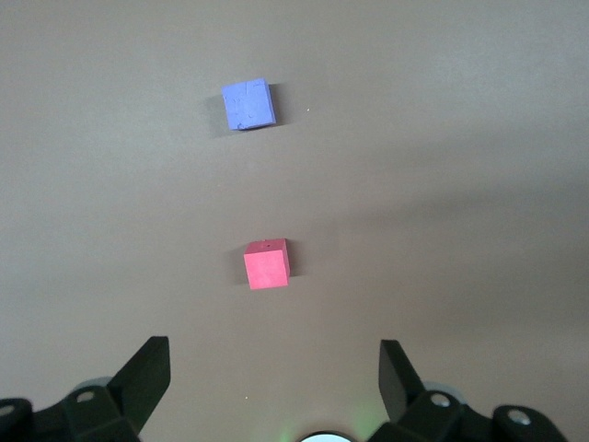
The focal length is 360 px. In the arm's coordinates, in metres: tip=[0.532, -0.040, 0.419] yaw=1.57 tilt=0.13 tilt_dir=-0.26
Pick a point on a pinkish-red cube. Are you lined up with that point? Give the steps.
Pinkish-red cube: pixel (264, 257)
Where the gripper would land: (299, 208)
Error right in the image ≈ -0.053 m
Error up in the image ≈ -0.065 m
Image right, in the arm's axes = (cos(yaw), sin(yaw)) = (cos(1.57), sin(1.57)) = (0.001, 1.000)
Image up, in the arm's axes = (-sin(yaw), cos(yaw)) = (-1.000, 0.001)
Move = error right * image right + error up * image up = -0.053 * (0.001, 1.000) + (-0.065) * (-1.000, 0.001) = (0.065, -0.053) m
Target = tip + move = (0.532, -0.040) + (0.065, -0.053) = (0.597, -0.093) m
Length of the move = sqrt(0.065^2 + (-0.053)^2) = 0.084 m
Lined up (within 0.02 m)? 0.084 >= 0.02, so no
